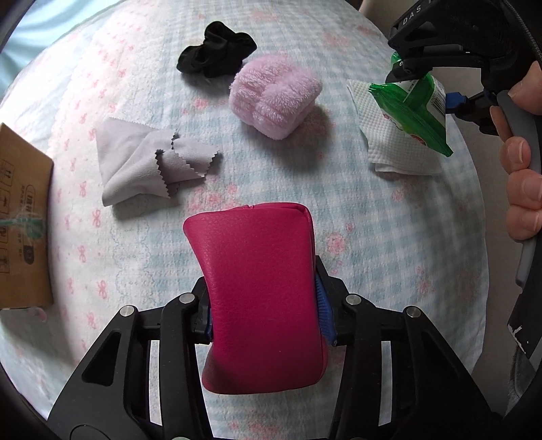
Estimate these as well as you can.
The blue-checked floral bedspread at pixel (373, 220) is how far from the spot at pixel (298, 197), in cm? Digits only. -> 6.4
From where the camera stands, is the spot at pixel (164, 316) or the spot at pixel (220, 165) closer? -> spot at pixel (164, 316)
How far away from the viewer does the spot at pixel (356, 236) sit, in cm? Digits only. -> 14.7
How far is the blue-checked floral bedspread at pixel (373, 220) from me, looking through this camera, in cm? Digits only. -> 15.2
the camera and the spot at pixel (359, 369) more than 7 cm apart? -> nope
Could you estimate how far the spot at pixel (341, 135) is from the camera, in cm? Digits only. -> 16.7
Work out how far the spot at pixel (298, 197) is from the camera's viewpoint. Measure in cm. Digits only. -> 15.1
